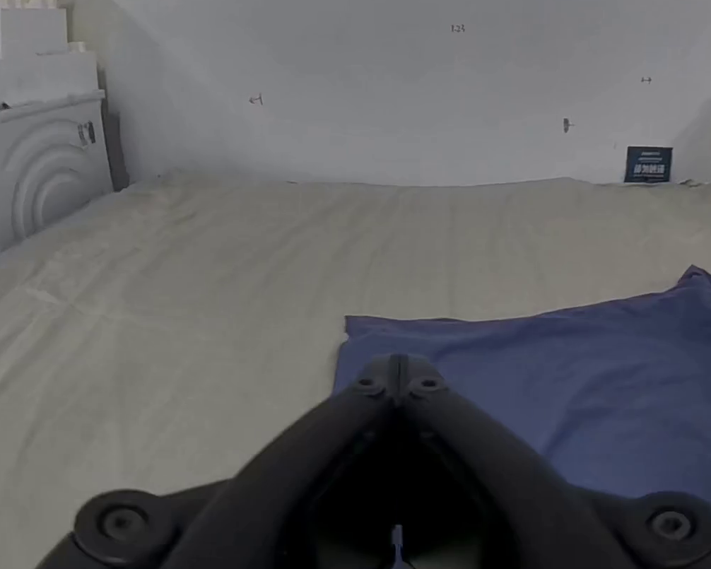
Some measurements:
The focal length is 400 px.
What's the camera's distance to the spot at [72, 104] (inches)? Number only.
40.6
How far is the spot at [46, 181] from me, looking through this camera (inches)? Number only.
39.0
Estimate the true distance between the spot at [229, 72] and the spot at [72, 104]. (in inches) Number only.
22.2
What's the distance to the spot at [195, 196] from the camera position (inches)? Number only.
42.2
